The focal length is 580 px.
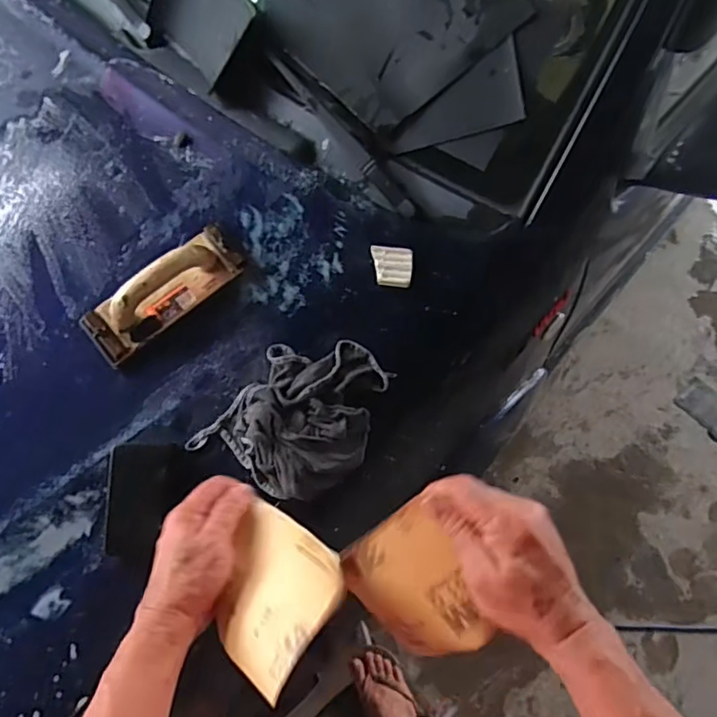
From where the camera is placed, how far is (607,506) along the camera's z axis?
198.1cm

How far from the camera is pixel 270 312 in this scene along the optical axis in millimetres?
793

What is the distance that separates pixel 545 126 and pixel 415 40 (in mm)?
237

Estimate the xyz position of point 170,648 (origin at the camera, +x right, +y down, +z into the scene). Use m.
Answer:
(-0.143, 0.221, 0.441)

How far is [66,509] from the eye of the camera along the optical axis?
2.406 feet

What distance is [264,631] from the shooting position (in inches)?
17.66

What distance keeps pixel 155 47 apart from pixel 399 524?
0.982 meters

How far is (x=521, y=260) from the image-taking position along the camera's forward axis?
859mm

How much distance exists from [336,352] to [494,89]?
451 mm

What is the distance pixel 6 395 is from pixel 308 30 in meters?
0.700

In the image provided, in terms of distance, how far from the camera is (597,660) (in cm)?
36.9

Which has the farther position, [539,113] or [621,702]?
[539,113]

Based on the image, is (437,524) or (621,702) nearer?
(621,702)

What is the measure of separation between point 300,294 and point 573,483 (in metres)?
1.578

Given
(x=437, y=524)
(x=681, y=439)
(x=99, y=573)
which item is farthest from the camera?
(x=681, y=439)

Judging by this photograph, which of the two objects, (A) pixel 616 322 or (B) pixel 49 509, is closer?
(B) pixel 49 509

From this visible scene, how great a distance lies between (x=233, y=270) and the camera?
0.799 m

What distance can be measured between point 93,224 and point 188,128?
8.29 inches

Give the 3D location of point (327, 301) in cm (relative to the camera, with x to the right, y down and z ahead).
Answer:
(-4.3, -7.8, 79.7)

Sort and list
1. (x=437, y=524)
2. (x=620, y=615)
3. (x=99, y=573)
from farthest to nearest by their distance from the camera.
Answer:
1. (x=620, y=615)
2. (x=99, y=573)
3. (x=437, y=524)

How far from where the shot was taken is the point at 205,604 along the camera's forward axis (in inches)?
18.44

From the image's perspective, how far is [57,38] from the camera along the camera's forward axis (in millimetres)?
992

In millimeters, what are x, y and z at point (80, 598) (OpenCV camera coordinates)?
(-343, 297, 716)
